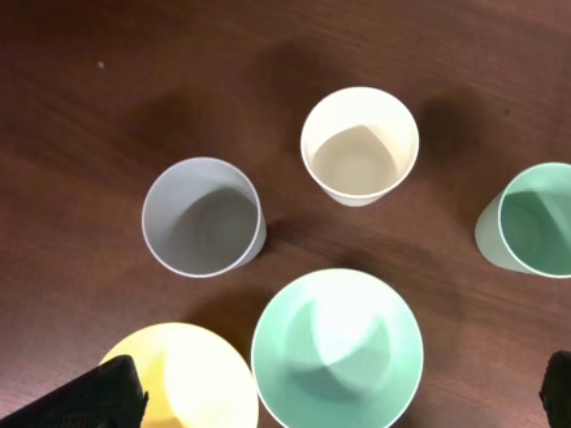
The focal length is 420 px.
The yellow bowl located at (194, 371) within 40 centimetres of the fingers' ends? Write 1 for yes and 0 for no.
1
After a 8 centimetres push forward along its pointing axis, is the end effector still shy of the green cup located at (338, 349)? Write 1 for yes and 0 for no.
1
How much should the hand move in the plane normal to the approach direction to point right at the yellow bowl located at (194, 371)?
12.2 centimetres to the left, 17.9 centimetres down
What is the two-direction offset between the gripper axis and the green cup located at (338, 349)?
0.6 centimetres to the left, 16.5 centimetres down
